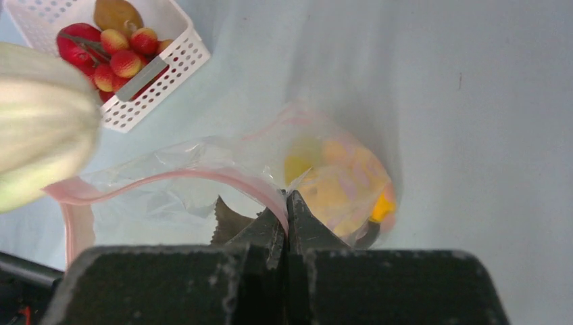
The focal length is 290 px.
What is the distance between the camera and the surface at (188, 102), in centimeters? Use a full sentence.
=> The surface at (188, 102) lies at roughly 46.5 centimeters from the camera.
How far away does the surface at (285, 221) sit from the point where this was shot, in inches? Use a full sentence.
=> Measured from the camera, the surface at (285, 221) is 4.0 inches away.
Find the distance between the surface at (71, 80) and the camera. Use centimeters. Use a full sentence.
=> Relative to the camera, the surface at (71, 80) sits at a depth of 16.9 centimeters.
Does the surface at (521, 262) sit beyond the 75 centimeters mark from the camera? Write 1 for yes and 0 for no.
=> 0
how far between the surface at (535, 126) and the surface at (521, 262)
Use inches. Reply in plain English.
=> Straight-line distance, the surface at (535, 126) to the surface at (521, 262): 6.6 inches.
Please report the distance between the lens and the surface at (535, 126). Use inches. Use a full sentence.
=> The surface at (535, 126) lies at roughly 14.3 inches from the camera.
